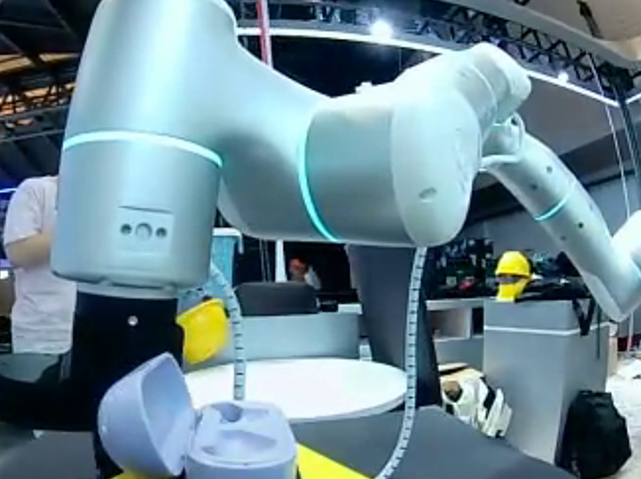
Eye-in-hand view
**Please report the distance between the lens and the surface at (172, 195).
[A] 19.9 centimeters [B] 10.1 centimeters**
[A]

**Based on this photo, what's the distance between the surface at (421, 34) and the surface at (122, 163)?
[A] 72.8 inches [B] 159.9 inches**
[B]

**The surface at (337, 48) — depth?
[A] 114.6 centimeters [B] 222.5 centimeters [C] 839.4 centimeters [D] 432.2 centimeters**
[D]

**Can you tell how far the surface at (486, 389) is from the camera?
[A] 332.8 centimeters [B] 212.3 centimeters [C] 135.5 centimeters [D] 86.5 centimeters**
[C]

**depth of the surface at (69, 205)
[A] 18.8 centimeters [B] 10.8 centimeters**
[A]

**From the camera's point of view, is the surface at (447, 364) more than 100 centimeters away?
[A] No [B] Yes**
[B]

